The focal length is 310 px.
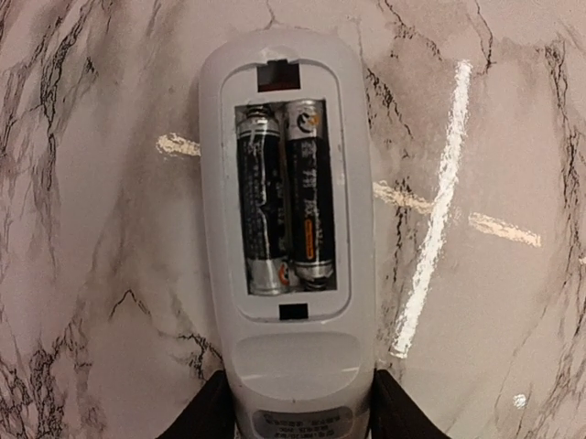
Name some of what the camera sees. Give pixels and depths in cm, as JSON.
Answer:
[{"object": "white remote control", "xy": [285, 256], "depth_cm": 7.2}]

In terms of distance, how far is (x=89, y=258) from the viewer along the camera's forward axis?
0.092 m

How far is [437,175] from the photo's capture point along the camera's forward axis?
0.089m

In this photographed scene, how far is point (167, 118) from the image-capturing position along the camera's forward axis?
8.7 centimetres

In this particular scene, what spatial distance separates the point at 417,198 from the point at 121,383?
0.126m

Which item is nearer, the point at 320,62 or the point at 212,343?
the point at 320,62

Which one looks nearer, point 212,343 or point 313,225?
point 313,225

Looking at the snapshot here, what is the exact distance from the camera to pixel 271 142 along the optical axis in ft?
0.228

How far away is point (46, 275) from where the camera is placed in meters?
0.092

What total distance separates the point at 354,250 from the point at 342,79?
0.137 ft

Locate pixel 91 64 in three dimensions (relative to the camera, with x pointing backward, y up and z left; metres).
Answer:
(-0.085, 0.059, 0.076)

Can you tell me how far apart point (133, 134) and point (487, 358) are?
0.488 feet

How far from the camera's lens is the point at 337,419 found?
75mm

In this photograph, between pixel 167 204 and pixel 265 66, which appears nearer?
pixel 265 66

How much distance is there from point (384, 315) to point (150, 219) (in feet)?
0.263

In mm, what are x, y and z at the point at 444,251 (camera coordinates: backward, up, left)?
(-91, -8, -47)

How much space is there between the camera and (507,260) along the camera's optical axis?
0.300 feet

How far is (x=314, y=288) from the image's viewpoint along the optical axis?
0.072 meters
